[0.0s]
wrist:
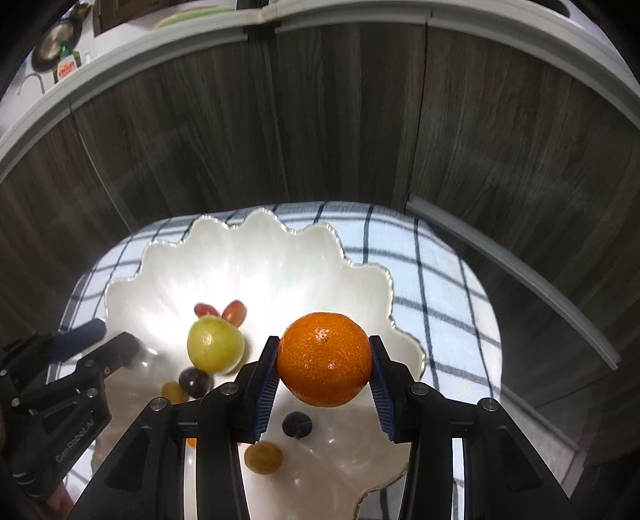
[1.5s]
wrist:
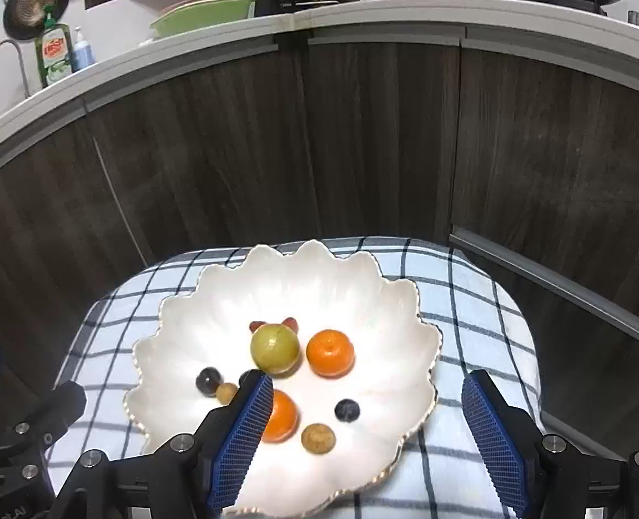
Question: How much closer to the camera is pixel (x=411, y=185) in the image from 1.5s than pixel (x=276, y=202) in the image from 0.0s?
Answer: 12.1 centimeters

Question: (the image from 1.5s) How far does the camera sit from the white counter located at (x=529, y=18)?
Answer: 26.7 centimeters

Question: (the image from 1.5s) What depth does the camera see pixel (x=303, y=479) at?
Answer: 23.1 centimeters

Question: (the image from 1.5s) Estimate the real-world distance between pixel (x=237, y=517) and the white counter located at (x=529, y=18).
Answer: 58.6 centimeters

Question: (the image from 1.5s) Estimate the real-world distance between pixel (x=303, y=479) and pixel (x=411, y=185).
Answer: 51.0 centimeters

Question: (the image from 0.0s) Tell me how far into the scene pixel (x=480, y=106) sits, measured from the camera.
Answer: 21.8 centimeters

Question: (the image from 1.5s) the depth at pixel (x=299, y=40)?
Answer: 61.5 centimeters

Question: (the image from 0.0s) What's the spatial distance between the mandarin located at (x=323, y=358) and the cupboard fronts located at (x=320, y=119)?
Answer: 50.0 centimeters

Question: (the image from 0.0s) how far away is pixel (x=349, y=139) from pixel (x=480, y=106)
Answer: 26.5 centimeters

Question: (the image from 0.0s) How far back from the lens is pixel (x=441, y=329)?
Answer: 20.6 centimeters

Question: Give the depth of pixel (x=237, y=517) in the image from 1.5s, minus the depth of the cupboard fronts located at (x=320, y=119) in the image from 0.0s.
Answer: -22.3 centimeters

